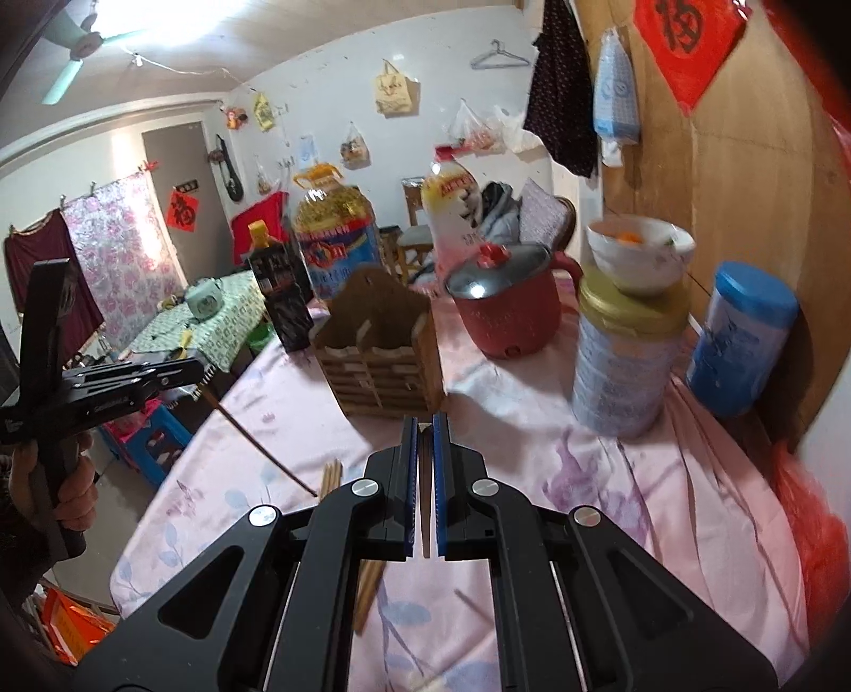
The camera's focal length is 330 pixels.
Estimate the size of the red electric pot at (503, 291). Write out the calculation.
Actual size ≈ 16.6 cm
Opposite edges: (478, 251), (554, 334)
Size in the image = √((554 - 478)² + (334 - 251)²) = 113 px
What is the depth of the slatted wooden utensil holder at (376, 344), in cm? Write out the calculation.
Actual size ≈ 19.4 cm
Opposite edges: (362, 267), (385, 415)
Size in the image = √((385 - 362)² + (415 - 267)²) = 150 px
Depth = focal length × actual size / size in the image = 330 × 19.4 / 150 = 42.7 cm
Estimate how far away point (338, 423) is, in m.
0.45
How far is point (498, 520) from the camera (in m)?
0.07
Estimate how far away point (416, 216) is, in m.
2.51
